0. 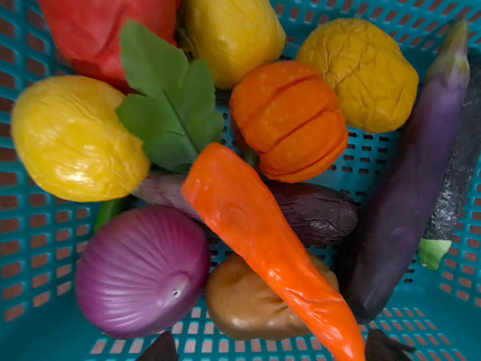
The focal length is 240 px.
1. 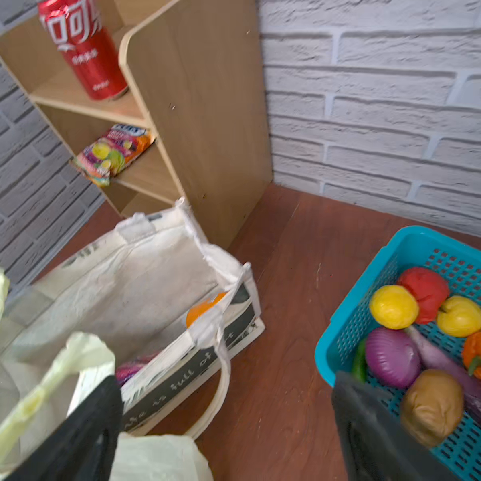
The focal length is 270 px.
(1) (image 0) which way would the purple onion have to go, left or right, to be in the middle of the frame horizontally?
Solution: right
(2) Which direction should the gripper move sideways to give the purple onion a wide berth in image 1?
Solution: left
